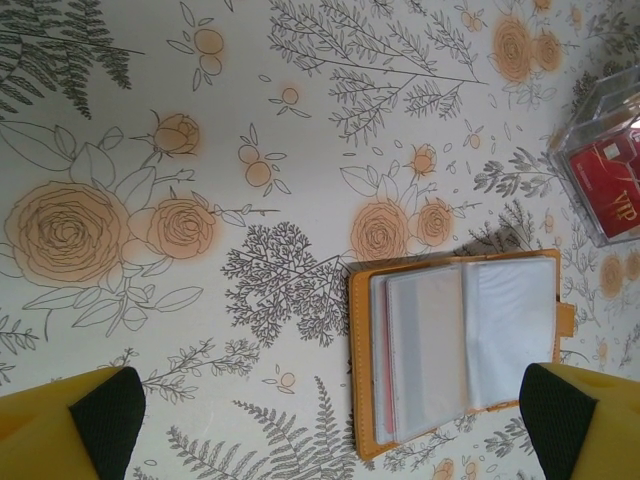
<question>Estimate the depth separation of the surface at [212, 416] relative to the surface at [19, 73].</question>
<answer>approx. 37 mm</answer>
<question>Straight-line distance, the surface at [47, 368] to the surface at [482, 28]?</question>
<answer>approx. 302 mm</answer>
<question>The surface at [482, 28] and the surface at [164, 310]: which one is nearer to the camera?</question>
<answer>the surface at [164, 310]</answer>
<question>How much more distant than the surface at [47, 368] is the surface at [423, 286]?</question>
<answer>approx. 76 mm</answer>
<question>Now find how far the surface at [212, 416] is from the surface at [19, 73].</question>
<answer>approx. 157 mm</answer>
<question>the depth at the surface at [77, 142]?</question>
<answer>approx. 148 mm</answer>
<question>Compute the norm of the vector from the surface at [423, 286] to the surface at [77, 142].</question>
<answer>approx. 180 mm</answer>
